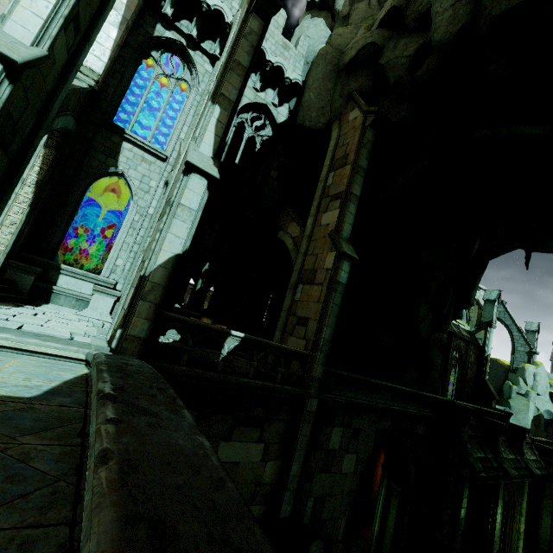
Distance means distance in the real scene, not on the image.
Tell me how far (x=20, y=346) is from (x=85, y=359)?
1.14 metres

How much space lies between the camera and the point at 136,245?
38.8ft

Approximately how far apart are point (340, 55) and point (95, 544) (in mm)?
18307

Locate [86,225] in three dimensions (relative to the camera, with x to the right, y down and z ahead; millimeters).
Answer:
(-12197, -3251, 17781)

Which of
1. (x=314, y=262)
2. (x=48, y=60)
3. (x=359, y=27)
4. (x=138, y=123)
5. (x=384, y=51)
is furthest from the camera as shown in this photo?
(x=138, y=123)

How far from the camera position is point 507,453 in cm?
1661

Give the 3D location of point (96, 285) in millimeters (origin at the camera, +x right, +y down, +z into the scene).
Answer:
(-6877, 346, 10555)

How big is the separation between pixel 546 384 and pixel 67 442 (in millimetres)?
43616

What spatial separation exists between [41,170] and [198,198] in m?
6.99

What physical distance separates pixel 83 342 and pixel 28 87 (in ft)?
19.1

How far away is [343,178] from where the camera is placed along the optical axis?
11586 mm

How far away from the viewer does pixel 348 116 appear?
42.7ft

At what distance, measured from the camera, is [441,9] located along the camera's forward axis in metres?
9.48

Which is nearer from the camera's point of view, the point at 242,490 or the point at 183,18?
the point at 242,490

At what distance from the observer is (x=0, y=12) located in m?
9.76

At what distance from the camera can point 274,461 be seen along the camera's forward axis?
8594 mm

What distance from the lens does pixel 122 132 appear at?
11.6 metres

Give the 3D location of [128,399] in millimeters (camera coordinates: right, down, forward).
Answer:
(-1323, 1099, 2469)

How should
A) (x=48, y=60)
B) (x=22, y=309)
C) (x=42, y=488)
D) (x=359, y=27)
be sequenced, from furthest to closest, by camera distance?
(x=359, y=27)
(x=22, y=309)
(x=48, y=60)
(x=42, y=488)

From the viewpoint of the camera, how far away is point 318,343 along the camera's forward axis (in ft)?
31.2

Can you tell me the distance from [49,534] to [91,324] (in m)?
9.41

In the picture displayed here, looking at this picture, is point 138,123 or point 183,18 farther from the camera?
point 138,123

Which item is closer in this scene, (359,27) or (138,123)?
(359,27)
